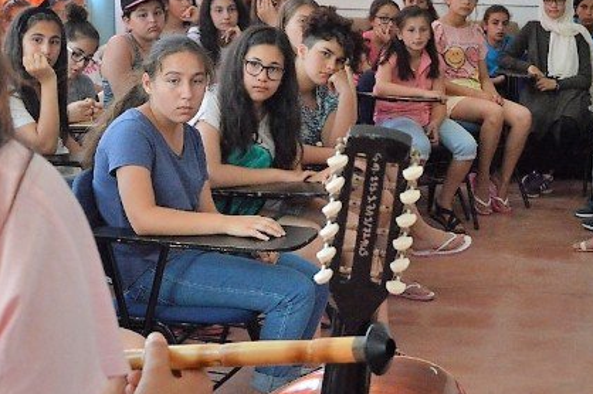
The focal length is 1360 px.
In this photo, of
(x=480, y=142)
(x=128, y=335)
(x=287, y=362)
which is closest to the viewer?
(x=287, y=362)

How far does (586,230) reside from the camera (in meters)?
6.65

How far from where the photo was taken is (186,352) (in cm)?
112

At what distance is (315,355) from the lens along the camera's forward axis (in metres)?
1.13

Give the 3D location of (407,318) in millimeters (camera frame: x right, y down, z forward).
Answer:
(413, 451, 5037)

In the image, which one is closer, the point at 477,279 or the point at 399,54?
the point at 477,279

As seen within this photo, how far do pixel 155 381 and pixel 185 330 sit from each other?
276 centimetres

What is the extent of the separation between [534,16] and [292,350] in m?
8.43

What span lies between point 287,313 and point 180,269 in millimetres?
300

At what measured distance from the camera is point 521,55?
8.32 meters

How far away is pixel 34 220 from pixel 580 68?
749 cm

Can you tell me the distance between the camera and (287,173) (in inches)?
168

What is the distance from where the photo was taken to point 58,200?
933mm

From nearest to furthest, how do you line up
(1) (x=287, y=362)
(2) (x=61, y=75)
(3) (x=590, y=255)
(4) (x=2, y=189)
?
(4) (x=2, y=189) < (1) (x=287, y=362) < (2) (x=61, y=75) < (3) (x=590, y=255)

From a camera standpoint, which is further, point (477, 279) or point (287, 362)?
point (477, 279)

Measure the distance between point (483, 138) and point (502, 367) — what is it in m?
3.01

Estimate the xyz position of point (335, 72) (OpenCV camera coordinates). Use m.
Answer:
(0.15, -0.48, 5.30)

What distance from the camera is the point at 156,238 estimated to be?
339 centimetres

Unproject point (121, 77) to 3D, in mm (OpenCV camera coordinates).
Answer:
(-776, -536, 6211)

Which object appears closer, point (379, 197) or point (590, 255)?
point (379, 197)

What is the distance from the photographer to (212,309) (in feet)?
11.7

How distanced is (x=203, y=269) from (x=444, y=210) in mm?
3354

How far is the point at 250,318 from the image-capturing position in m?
3.58
